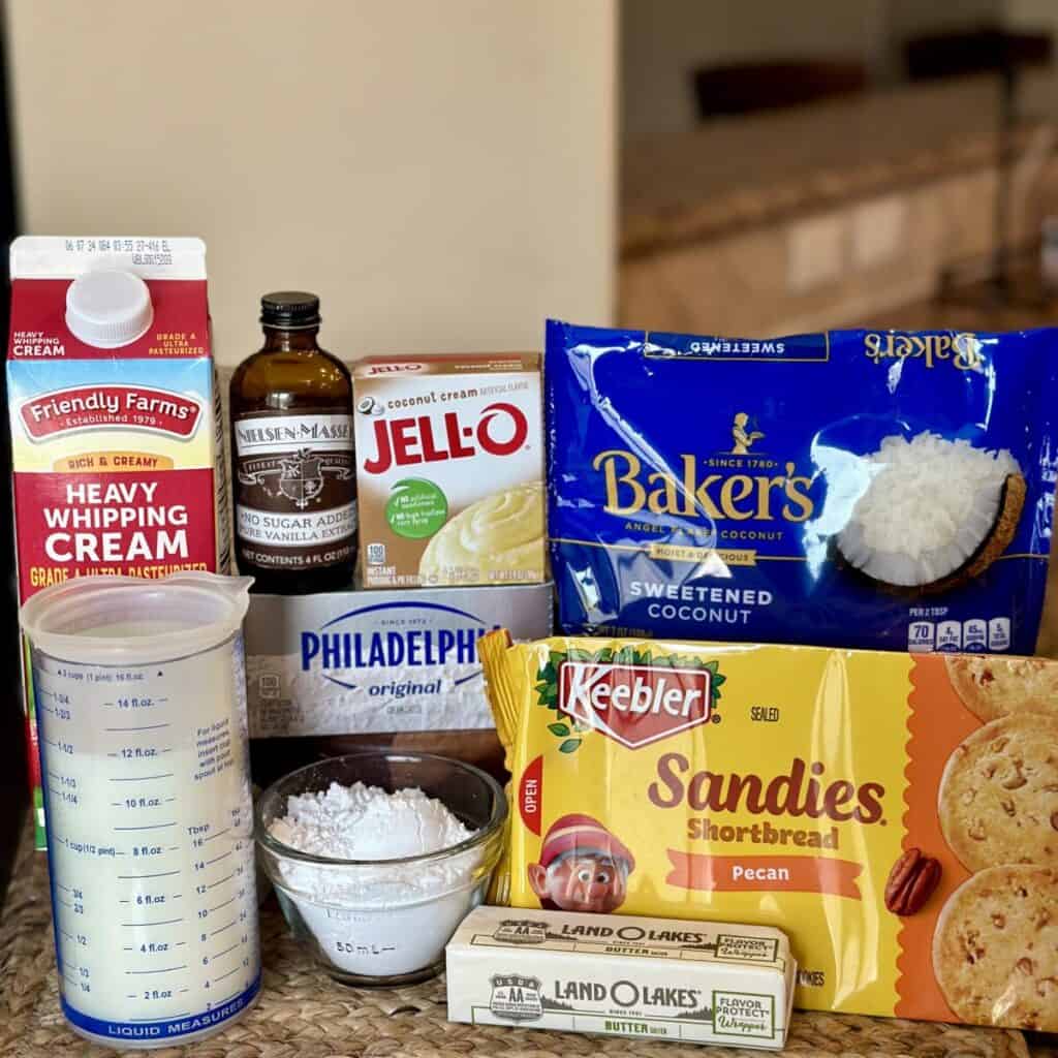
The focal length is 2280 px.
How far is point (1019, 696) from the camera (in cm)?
79.9
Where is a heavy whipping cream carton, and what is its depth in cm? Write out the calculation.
Location: (114, 414)
Edge pixels: (37, 804), (109, 241)
Apparent size = sqrt((109 - 37)^2 + (804 - 241)^2) = 568 px
Actual size ≈ 21.1 cm
Depth = focal length * actual size / apparent size = 2280 * 21.1 / 568 = 84.7 cm
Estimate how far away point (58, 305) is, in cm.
85.6
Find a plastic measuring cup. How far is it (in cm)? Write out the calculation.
Location: (147, 802)
Edge pixels: (131, 577), (163, 1044)
Apparent size = sqrt((163 - 131)^2 + (1044 - 577)^2) = 468 px
Actual size ≈ 16.1 cm
Depth = focal length * actual size / apparent size = 2280 * 16.1 / 468 = 78.4 cm
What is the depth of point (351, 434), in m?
0.88
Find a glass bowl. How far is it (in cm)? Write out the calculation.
Location: (384, 891)
Edge pixels: (306, 948), (484, 773)
Apparent size = sqrt((484 - 306)^2 + (948 - 773)^2) = 250 px
Actual size ≈ 9.0 cm
Depth = focal length * actual size / apparent size = 2280 * 9.0 / 250 = 82.1 cm
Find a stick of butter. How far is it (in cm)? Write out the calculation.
Location: (621, 976)
Edge pixels: (449, 964), (792, 989)
Apparent size = sqrt((792 - 449)^2 + (989 - 964)^2) = 344 px
Actual size ≈ 11.9 cm
Depth = focal length * actual size / apparent size = 2280 * 11.9 / 344 = 78.9 cm
